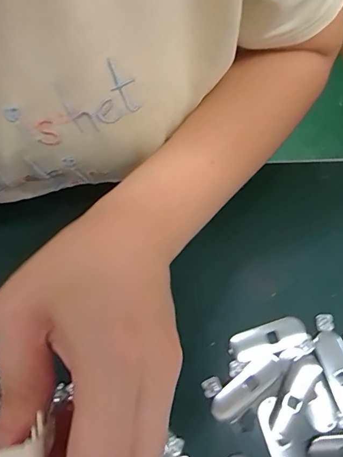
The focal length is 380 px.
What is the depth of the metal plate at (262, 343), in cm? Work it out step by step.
Endpoints: (229, 351), (305, 326)
Physical span ~ 5.3 cm
Apparent span = sqrt((305 - 229)**2 + (351 - 326)**2) = 80 px
Distance = focal length * physical span / apparent span = 380 * 5.3 / 80 = 25.2 cm
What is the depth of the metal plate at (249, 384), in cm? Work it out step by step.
Endpoints: (215, 418), (278, 358)
Physical span ~ 5.6 cm
Apparent span = sqrt((278 - 215)**2 + (418 - 358)**2) = 87 px
Distance = focal length * physical span / apparent span = 380 * 5.6 / 87 = 24.5 cm
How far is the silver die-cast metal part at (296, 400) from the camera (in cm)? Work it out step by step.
Endpoints: (312, 356), (278, 443)
Physical span ~ 5.9 cm
Apparent span = sqrt((312 - 278)**2 + (443 - 356)**2) = 93 px
Distance = focal length * physical span / apparent span = 380 * 5.9 / 93 = 24.1 cm
